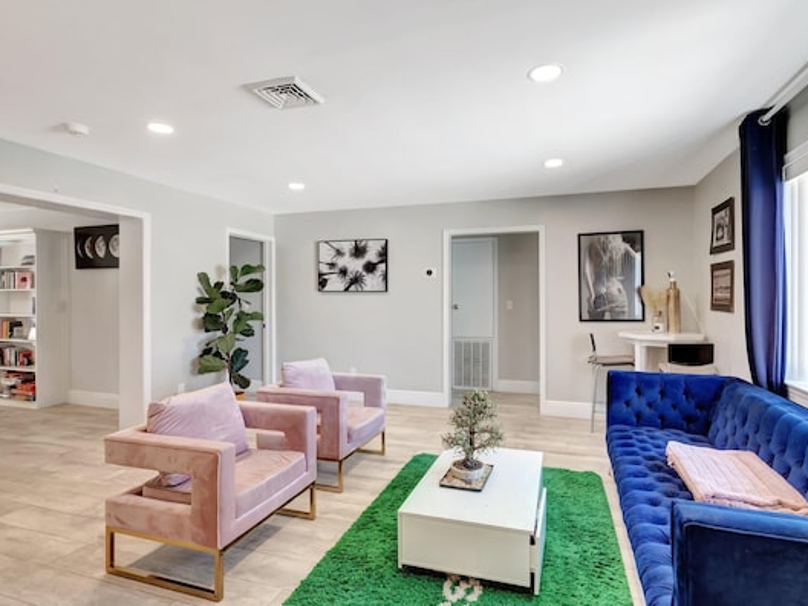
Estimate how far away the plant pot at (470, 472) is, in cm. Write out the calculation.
Edges: (450, 469), (484, 472)
Physical size ~ 17.9 cm
Size in pixels = sqrt((484 - 450)**2 + (472 - 469)**2) = 34 px
Focal length ~ 440 px
Depth = focal length * physical size / size in pixels = 440 * 17.9 / 34 = 231.6 cm
